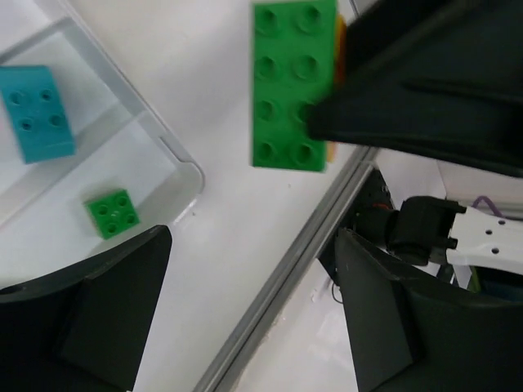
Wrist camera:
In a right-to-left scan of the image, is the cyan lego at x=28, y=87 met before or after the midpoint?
after

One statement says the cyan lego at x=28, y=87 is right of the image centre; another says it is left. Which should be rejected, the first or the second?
the first

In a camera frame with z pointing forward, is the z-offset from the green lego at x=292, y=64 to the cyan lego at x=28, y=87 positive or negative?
positive

